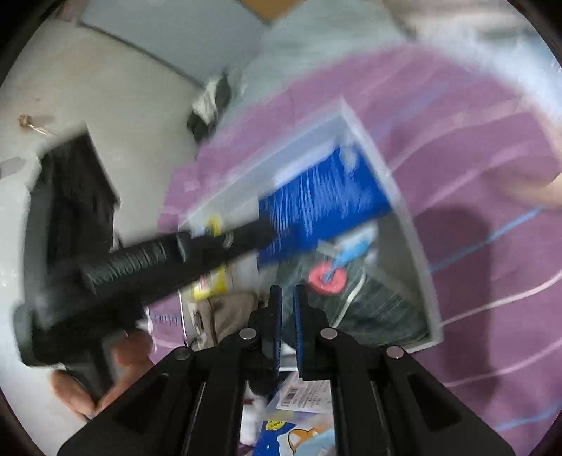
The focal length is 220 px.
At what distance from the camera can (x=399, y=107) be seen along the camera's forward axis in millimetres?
137

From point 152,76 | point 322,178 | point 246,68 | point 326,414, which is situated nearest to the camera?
point 326,414

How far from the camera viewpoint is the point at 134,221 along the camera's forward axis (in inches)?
18.38

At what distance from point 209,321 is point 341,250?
13.0cm

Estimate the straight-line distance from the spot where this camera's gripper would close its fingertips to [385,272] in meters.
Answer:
0.066

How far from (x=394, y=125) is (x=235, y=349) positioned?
0.592 ft

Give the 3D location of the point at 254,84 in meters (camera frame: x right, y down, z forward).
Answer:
(-0.072, -0.345, 0.399)

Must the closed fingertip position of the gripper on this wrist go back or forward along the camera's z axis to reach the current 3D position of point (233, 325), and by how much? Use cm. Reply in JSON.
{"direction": "forward", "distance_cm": 4.1}

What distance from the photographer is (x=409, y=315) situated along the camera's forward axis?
0.112 m

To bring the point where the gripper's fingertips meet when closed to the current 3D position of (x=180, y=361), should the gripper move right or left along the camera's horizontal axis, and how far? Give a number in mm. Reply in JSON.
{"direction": "left", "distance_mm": 36}

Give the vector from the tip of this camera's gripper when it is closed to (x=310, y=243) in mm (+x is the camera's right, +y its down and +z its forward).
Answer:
(18, -30, 42)

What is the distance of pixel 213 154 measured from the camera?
0.315 metres

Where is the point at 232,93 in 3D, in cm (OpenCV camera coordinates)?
(-14.5, -38.6, 47.9)

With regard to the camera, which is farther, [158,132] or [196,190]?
[158,132]

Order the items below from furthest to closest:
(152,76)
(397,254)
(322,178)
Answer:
(152,76) → (322,178) → (397,254)

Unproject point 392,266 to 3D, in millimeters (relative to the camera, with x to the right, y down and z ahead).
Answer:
(71, 21, 129)

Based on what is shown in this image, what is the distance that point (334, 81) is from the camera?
0.201 m

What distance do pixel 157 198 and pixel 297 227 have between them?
1.749 feet

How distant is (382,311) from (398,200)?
0.229 feet

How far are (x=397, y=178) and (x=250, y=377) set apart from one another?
0.152 meters

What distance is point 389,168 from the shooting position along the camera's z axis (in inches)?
5.71

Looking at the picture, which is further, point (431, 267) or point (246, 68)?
point (246, 68)

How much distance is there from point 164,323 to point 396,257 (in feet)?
0.989

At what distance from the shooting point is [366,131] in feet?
0.539

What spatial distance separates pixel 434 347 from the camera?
0.307 ft

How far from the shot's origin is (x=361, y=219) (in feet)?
0.491

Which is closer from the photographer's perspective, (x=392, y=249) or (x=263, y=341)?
(x=263, y=341)
